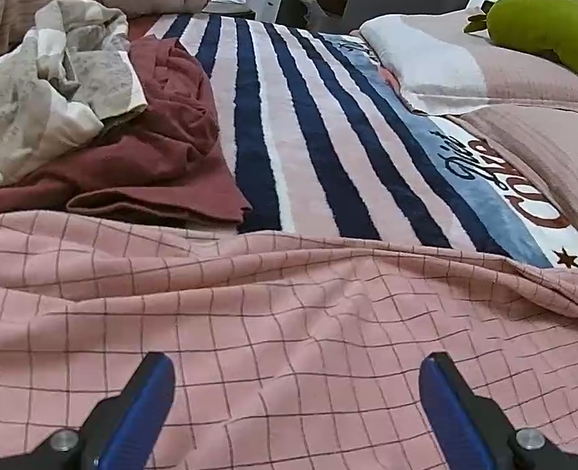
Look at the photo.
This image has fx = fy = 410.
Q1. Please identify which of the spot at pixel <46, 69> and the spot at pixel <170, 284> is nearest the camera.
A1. the spot at pixel <170, 284>

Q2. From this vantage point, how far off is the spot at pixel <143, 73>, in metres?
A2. 0.329 m

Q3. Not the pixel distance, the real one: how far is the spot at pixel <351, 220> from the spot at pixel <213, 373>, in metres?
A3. 0.176 m

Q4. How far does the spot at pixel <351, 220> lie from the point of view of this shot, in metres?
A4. 0.302 m

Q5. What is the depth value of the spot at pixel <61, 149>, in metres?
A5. 0.219 m

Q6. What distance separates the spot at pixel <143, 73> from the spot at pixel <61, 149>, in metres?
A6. 0.143 m

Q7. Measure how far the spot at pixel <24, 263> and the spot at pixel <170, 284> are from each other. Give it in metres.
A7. 0.066 m

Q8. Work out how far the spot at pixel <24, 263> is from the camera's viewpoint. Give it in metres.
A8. 0.146 m

